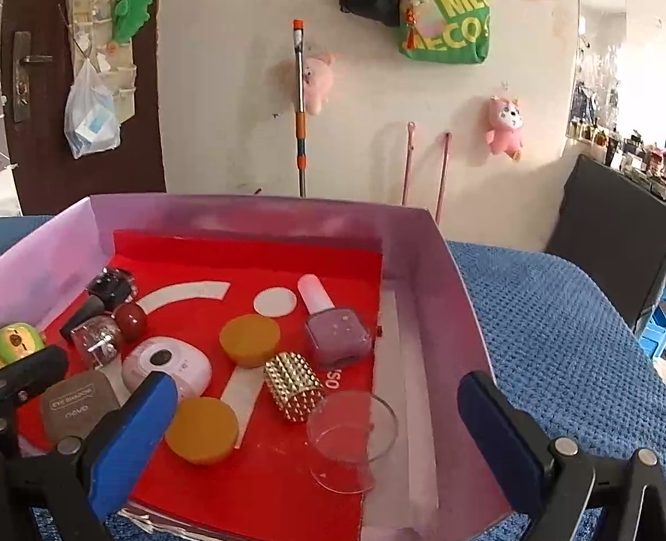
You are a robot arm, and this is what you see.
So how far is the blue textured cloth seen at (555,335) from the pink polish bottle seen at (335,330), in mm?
188 mm.

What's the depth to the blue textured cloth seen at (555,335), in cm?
23.7 cm.

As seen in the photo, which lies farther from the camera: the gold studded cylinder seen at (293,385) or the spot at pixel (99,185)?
The spot at pixel (99,185).

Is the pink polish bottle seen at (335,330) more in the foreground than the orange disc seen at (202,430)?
No.

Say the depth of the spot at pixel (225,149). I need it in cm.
132.3 cm.

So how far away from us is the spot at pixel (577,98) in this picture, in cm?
104.1 cm.

